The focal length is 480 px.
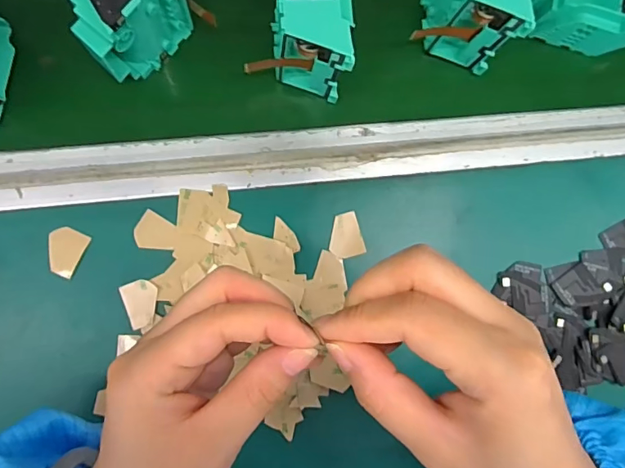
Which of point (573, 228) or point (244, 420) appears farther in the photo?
point (573, 228)

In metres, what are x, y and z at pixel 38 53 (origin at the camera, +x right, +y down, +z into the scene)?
(-0.182, -0.120, 0.319)

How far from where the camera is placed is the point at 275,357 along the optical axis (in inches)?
7.45

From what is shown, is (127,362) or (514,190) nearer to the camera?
(127,362)

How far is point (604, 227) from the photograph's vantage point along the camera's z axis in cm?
34.6

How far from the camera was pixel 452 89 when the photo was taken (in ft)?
1.218

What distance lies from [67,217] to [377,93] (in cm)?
24.4

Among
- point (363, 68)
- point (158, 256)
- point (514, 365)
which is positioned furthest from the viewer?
point (363, 68)

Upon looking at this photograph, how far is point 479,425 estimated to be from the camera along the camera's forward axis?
161mm

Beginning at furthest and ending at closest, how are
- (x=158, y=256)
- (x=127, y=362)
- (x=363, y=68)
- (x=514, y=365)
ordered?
(x=363, y=68) → (x=158, y=256) → (x=127, y=362) → (x=514, y=365)

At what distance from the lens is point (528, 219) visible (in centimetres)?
34.4

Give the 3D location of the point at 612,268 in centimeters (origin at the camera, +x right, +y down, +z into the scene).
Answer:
(21.5, 2.5, 34.4)

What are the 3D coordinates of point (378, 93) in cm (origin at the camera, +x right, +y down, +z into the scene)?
(5.2, -11.2, 38.2)

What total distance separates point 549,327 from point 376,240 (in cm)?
13.8

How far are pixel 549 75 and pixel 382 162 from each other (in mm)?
158

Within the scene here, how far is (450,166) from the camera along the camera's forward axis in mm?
339

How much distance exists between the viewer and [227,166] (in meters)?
0.321

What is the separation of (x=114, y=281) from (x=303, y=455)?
16.9 cm

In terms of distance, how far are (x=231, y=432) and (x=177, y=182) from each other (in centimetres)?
18.3

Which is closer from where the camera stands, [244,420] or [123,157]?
[244,420]

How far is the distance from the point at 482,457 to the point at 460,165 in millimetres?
222

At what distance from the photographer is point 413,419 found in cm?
17.3

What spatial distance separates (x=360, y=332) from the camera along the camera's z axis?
17.8 centimetres
